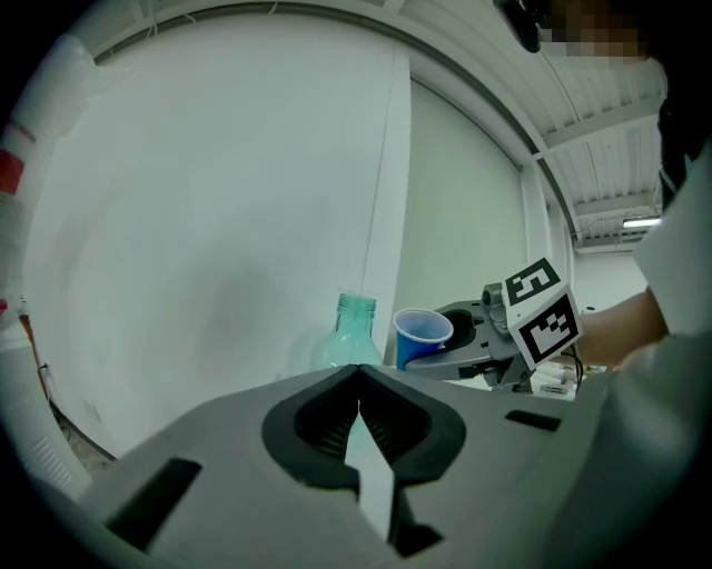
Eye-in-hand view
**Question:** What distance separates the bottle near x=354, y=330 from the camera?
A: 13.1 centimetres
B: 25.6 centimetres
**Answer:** B: 25.6 centimetres

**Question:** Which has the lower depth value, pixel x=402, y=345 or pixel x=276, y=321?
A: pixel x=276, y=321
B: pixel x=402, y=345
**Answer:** B: pixel x=402, y=345

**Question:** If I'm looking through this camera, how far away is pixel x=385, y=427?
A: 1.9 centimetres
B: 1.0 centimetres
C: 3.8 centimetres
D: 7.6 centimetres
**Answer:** D: 7.6 centimetres

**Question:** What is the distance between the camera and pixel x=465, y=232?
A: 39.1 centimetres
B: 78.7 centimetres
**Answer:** B: 78.7 centimetres

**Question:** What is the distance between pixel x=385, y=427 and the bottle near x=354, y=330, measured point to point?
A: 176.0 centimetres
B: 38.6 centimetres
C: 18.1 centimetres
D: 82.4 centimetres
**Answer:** C: 18.1 centimetres

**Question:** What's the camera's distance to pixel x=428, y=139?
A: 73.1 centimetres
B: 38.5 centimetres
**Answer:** A: 73.1 centimetres

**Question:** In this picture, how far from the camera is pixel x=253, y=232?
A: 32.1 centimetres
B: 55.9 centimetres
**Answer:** A: 32.1 centimetres

